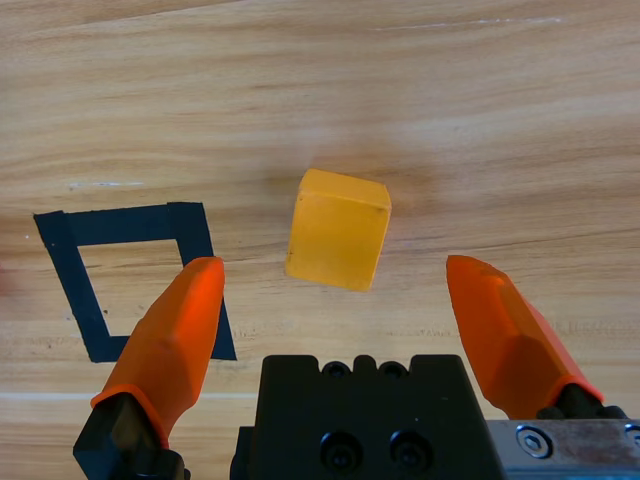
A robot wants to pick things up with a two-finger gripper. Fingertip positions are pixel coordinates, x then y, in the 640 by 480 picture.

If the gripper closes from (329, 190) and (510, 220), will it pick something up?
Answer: No

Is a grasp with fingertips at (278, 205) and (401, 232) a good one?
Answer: Yes

